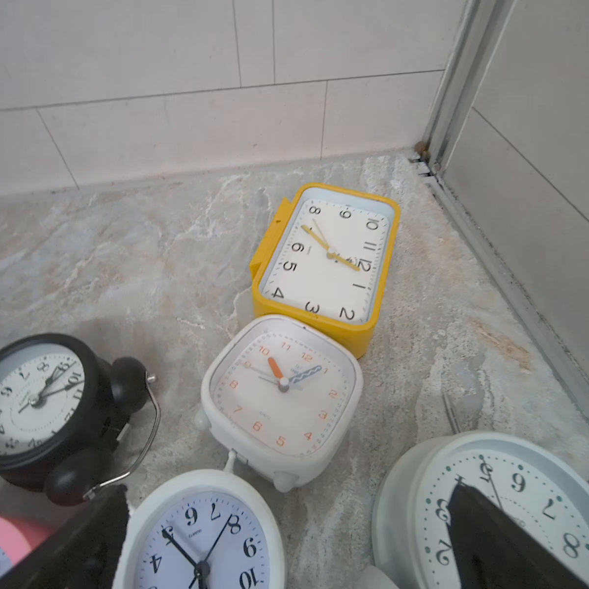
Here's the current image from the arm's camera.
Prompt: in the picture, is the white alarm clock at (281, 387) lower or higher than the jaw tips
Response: Higher

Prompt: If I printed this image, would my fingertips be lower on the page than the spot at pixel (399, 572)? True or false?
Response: False

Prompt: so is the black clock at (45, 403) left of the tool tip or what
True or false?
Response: True

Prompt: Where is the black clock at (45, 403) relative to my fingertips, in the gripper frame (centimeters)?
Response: left: 14.9 / down: 4.8 / forward: 9.1

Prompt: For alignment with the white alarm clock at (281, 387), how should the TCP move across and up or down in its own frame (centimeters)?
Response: left: 0.7 / down: 4.9

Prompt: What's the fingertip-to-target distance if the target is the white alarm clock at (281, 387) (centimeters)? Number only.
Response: 11.8

